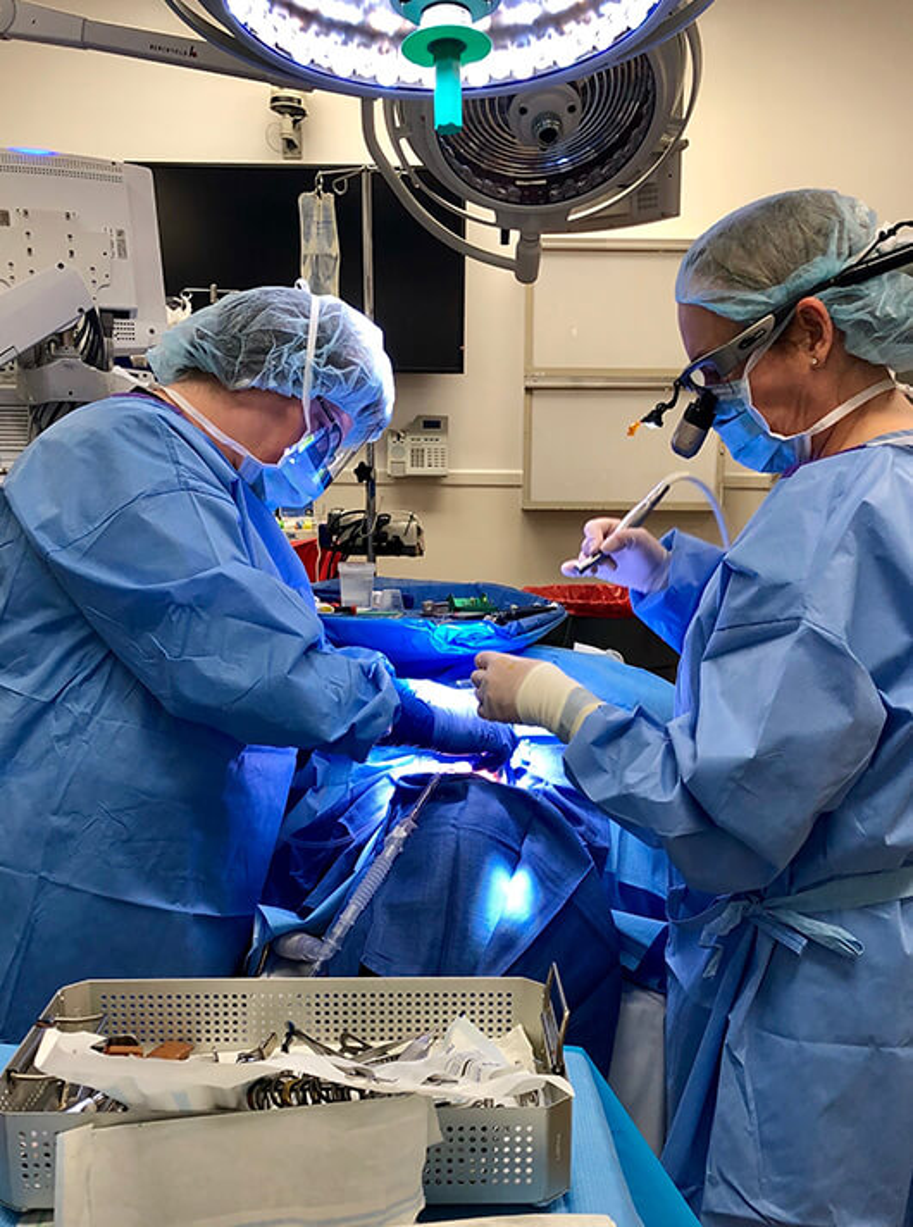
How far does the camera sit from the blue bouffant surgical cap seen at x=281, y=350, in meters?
It's roughly 1.350 meters from the lens.
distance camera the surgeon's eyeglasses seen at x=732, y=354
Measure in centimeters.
Estimated at 118.4 centimeters.
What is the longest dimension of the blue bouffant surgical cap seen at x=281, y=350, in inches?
That's around 10.4 inches.
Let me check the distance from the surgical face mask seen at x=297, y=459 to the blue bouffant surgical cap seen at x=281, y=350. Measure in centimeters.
Close to 14.5 centimeters.
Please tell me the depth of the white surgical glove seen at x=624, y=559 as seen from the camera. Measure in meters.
1.532 meters or so.
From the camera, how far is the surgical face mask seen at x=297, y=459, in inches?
56.7 inches or so.
